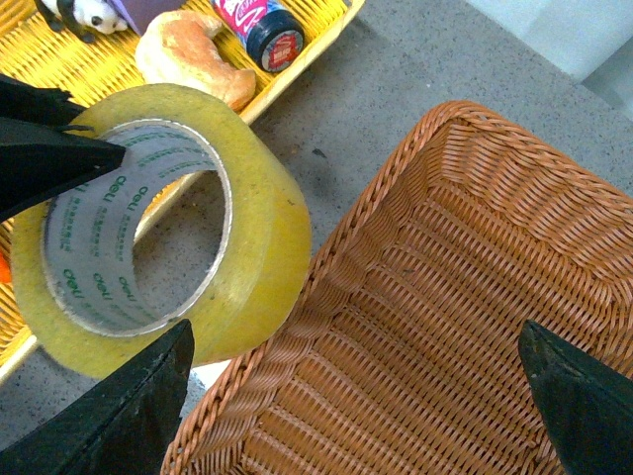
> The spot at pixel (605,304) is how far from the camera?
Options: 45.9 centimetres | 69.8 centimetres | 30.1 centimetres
30.1 centimetres
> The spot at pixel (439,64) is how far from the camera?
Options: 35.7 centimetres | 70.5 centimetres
35.7 centimetres
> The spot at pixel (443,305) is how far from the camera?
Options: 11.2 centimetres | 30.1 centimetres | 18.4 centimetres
30.1 centimetres
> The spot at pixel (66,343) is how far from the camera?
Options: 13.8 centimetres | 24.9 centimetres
13.8 centimetres
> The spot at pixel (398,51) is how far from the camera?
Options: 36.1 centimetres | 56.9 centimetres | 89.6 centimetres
36.1 centimetres
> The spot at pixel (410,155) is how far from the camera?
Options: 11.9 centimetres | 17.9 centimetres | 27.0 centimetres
27.0 centimetres
